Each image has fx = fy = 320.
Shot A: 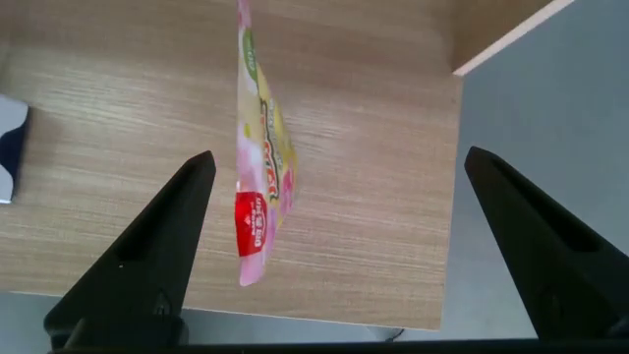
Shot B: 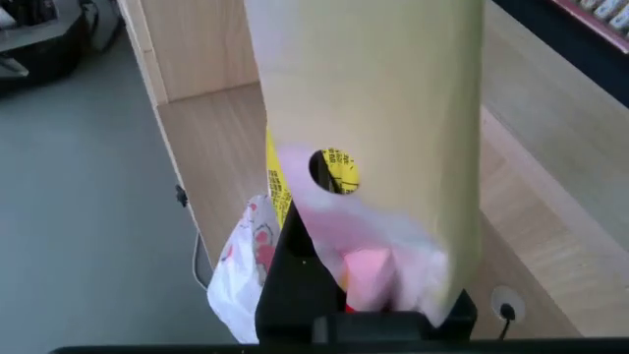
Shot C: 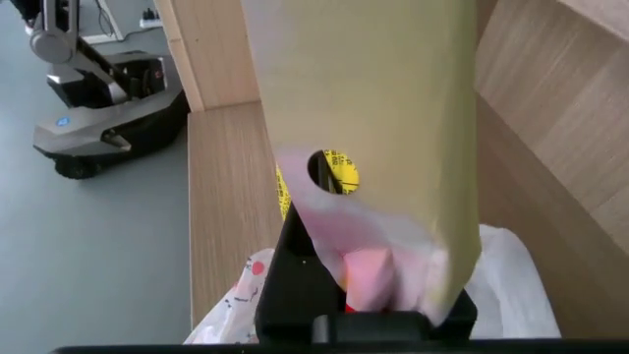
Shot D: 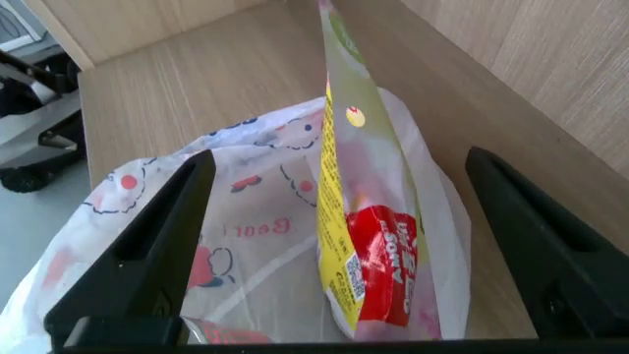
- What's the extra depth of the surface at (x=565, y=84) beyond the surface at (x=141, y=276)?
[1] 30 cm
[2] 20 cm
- [2]
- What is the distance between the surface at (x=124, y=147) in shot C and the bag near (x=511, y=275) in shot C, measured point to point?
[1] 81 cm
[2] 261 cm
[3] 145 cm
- [3]
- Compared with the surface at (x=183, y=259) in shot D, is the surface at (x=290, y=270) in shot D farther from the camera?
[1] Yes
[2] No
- [1]
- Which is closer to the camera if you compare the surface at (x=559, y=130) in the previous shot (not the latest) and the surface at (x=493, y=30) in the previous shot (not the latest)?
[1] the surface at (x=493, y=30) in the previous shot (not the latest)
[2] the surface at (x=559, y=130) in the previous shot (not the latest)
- [2]
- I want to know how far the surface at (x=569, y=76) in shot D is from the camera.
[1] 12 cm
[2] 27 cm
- [2]
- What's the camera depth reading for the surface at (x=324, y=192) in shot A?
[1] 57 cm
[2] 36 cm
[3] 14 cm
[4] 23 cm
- [2]
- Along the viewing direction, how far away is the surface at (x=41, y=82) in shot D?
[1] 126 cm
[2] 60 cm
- [1]
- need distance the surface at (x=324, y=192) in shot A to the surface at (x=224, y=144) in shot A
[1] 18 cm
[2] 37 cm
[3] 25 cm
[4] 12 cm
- [4]
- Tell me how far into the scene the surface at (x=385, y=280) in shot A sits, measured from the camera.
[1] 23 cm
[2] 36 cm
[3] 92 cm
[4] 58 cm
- [2]
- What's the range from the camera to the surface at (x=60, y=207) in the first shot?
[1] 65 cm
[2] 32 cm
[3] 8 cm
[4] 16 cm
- [2]
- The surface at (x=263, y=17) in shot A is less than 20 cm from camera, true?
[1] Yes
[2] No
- [2]
